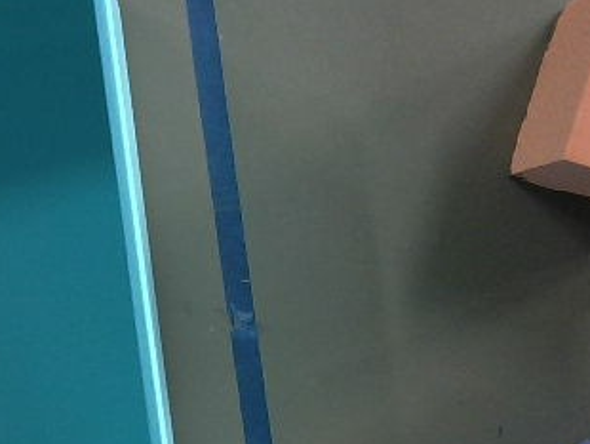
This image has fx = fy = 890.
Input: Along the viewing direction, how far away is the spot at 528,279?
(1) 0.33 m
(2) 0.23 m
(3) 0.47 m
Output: (1)
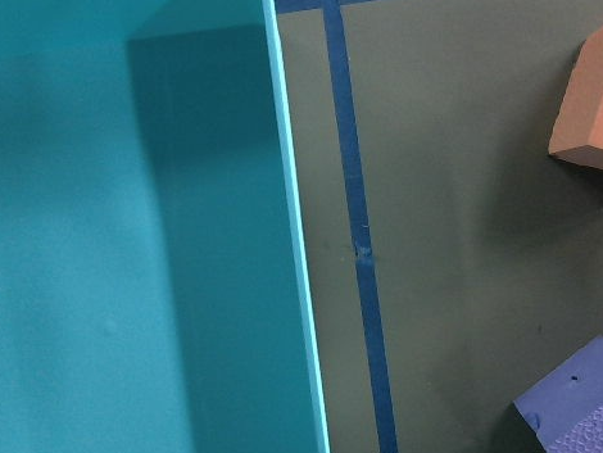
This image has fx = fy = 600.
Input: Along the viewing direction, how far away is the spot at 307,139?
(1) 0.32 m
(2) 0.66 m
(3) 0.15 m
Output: (1)
